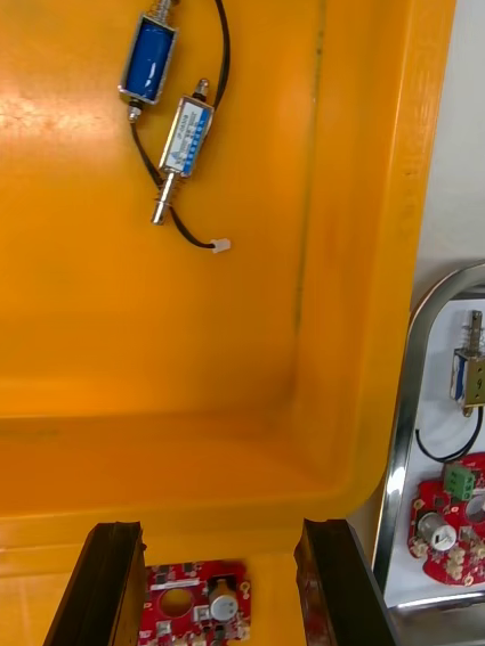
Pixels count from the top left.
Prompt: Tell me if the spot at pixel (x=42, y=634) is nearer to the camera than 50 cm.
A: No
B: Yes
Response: B

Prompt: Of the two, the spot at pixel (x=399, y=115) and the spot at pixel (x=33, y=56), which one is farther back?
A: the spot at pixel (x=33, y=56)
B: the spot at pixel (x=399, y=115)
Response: A

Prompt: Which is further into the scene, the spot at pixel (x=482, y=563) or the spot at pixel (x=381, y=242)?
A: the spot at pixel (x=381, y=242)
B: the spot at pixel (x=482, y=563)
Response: B

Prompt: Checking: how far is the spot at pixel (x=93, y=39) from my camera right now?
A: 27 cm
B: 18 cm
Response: B

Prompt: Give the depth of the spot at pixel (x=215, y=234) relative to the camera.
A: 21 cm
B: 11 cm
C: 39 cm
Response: A

